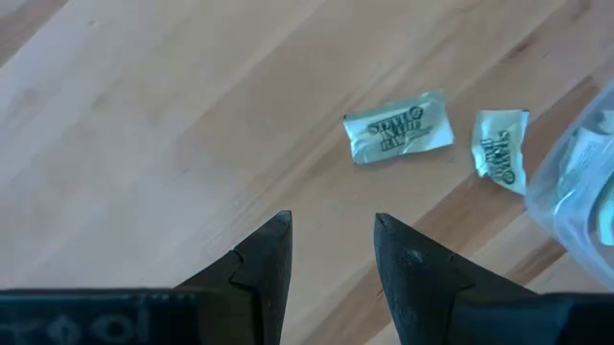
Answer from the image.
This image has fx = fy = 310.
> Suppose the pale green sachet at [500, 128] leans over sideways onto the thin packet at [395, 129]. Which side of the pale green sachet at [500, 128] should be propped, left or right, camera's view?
Left
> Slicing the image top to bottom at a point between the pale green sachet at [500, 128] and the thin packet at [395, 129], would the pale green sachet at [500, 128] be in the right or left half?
Right
